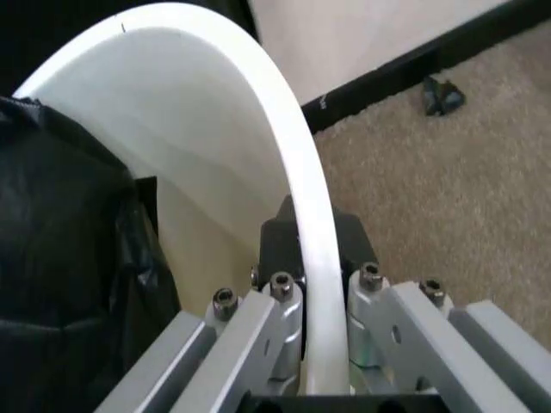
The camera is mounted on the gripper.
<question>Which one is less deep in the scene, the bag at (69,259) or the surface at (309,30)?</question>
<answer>The bag at (69,259)</answer>
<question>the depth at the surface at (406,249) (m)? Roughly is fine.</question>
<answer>0.36m</answer>
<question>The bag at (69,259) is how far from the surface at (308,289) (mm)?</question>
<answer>140mm</answer>
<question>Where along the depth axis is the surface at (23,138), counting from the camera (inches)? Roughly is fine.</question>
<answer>6in</answer>
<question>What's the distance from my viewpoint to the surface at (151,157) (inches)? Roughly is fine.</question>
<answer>8in</answer>
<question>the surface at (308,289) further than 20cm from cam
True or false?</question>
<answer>False</answer>
